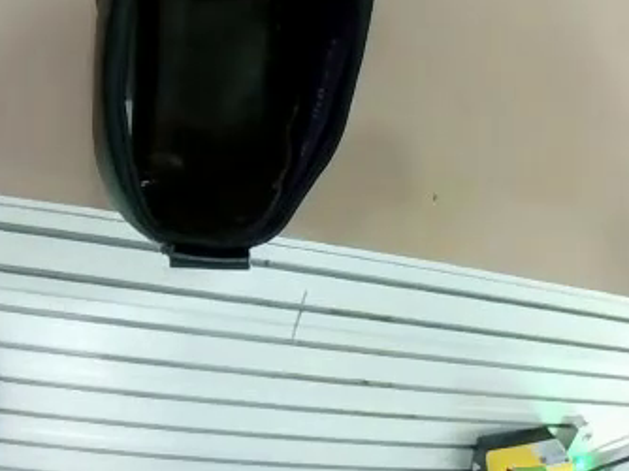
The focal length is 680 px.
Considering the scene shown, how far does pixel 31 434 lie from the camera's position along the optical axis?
48.2 centimetres

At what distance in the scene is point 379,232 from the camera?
0.311 metres

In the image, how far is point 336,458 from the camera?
21.98 inches

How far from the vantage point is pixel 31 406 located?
47.3cm

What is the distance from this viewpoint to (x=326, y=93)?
180mm

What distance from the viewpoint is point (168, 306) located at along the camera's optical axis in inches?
18.13

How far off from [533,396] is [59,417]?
401mm

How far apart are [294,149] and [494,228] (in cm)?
16.4

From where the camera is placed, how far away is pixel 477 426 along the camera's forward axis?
1.883 ft

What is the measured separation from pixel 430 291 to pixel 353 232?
8.12 inches

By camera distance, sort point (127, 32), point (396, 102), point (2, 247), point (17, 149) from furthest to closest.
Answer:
point (2, 247), point (396, 102), point (17, 149), point (127, 32)

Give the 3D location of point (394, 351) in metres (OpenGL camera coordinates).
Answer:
(0.062, -0.089, -0.517)

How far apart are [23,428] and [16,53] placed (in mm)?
342

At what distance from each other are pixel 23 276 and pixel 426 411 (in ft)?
1.108

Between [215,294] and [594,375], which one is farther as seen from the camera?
[594,375]

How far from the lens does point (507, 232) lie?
0.326 metres

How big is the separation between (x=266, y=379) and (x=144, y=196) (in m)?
0.343

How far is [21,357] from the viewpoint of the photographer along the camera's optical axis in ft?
1.489

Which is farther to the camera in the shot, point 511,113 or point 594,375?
point 594,375

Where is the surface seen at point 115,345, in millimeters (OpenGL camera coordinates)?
(-141, -77, -466)

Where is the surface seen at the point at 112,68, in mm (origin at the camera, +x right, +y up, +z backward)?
(-50, 43, -163)

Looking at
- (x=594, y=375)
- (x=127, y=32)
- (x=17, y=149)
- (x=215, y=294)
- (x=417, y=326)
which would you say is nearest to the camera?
(x=127, y=32)

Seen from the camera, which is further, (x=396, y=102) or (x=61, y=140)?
(x=396, y=102)
